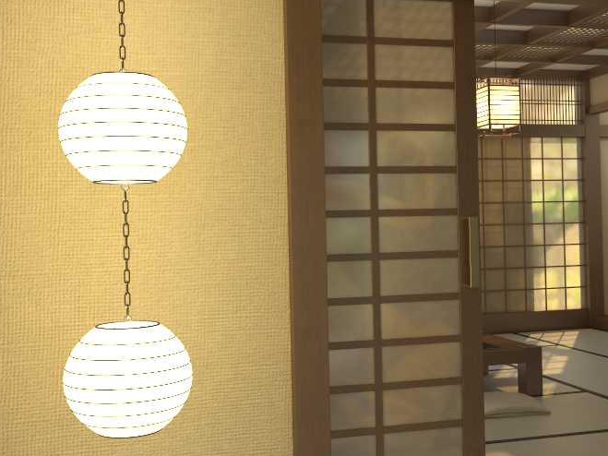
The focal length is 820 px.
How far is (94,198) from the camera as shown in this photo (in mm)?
3014

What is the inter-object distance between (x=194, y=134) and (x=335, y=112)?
2.02ft

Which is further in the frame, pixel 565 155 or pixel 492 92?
pixel 565 155

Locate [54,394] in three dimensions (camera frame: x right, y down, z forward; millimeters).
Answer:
(-894, 598, 2982)

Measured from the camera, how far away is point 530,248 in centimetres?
933

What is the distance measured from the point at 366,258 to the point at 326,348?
442mm

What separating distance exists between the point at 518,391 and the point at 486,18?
300cm

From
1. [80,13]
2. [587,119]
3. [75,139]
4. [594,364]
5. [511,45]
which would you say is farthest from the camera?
[587,119]

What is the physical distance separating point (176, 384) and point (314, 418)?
996 millimetres

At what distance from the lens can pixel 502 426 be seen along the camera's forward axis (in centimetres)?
500

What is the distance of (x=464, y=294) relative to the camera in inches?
137

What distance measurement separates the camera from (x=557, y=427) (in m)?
4.94

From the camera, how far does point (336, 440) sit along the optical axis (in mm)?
3362

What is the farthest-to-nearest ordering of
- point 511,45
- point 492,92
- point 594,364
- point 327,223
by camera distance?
point 511,45
point 594,364
point 492,92
point 327,223

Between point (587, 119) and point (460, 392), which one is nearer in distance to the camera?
point (460, 392)

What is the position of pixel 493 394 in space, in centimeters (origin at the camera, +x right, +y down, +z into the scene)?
(129, 113, 555)

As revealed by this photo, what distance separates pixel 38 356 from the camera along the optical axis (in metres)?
2.97

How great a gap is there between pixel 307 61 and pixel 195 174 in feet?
2.01

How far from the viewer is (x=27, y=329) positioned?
296 cm

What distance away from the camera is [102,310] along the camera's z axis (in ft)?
9.91

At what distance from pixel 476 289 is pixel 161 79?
1572 mm

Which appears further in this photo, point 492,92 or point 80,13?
point 492,92

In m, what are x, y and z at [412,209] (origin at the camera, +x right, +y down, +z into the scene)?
(0.46, -0.08, 3.44)
